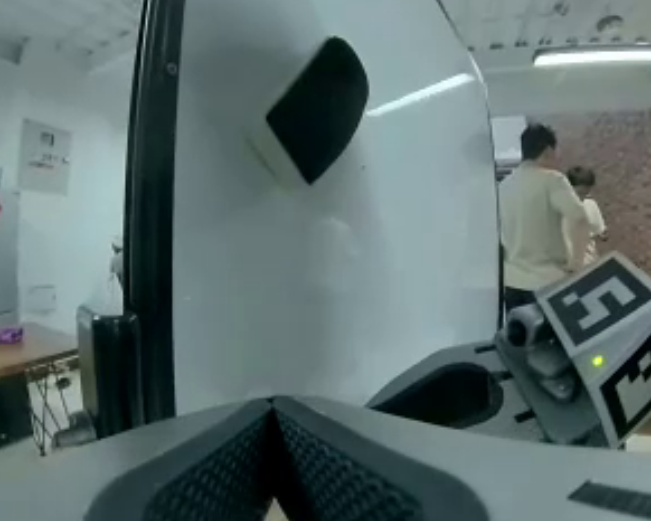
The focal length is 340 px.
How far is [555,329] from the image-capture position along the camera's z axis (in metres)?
0.193

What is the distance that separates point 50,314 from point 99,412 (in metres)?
3.073

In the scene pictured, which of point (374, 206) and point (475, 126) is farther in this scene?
point (475, 126)

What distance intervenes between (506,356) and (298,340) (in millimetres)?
141

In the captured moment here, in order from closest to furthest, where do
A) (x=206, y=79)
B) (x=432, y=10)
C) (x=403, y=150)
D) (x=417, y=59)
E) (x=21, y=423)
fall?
(x=206, y=79), (x=403, y=150), (x=417, y=59), (x=432, y=10), (x=21, y=423)

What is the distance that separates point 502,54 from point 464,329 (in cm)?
328.9

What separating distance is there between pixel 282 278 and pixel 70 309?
3.144 m

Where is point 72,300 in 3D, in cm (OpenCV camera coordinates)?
(-218.4, 40.5, 245.6)

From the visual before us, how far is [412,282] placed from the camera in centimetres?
41.0

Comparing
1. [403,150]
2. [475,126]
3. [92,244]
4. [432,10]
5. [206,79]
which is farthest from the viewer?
[92,244]

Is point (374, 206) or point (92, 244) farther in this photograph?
point (92, 244)

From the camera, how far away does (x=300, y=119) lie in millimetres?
182

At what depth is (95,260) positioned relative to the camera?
268.5 cm

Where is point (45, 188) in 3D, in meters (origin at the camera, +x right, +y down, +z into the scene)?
(-2.279, -0.553, 2.151)

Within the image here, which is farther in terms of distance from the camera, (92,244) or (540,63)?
(92,244)

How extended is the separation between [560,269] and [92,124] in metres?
3.675

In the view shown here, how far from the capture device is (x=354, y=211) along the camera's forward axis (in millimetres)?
287

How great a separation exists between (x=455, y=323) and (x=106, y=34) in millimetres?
3202

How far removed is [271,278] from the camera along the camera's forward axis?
0.203m

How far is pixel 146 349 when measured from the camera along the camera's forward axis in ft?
0.438

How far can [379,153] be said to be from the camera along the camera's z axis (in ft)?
1.082

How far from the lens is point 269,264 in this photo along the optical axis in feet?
0.661

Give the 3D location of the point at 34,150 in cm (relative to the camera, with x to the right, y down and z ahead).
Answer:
(-232.8, -85.5, 201.9)
